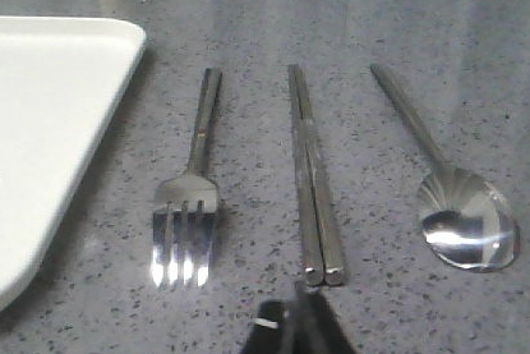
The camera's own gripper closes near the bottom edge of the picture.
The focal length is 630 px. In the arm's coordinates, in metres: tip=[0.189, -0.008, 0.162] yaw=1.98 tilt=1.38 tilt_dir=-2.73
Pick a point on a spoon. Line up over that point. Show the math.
Spoon: pixel (465, 217)
Going straight down, the gripper lands: below the picture
Error right in the picture ≈ 0.065 m
Error up in the picture ≈ 0.117 m
Picture right, in the arm's axes = (cos(yaw), sin(yaw)) = (cos(1.98), sin(1.98)) = (-0.398, 0.917)
Picture up, in the arm's axes = (-sin(yaw), cos(yaw)) = (-0.917, -0.398)
Move = error right × picture right + error up × picture up = 0.065 × (-0.398, 0.917) + 0.117 × (-0.917, -0.398) = (-0.133, 0.013) m
New position = tip + move = (0.189, -0.008) + (-0.133, 0.013) = (0.056, 0.005) m
Distance to move = √((-0.133)² + 0.013²) = 0.134 m
Lined up before the move (within 0.02 m)? 0.134 ≥ 0.02, so no
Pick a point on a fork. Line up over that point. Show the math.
Fork: pixel (188, 198)
Going straight down, the gripper lands: below the picture
Error right in the picture ≈ -0.040 m
Error up in the picture ≈ 0.111 m
Picture right, in the arm's axes = (cos(yaw), sin(yaw)) = (cos(1.98), sin(1.98)) = (-0.398, 0.917)
Picture up, in the arm's axes = (-sin(yaw), cos(yaw)) = (-0.917, -0.398)
Move = error right × picture right + error up × picture up = -0.040 × (-0.398, 0.917) + 0.111 × (-0.917, -0.398) = (-0.086, -0.081) m
New position = tip + move = (0.189, -0.008) + (-0.086, -0.081) = (0.103, -0.089) m
Distance to move = √((-0.086)² + (-0.081)²) = 0.118 m
Lined up before the move (within 0.02 m)? 0.118 ≥ 0.02, so no
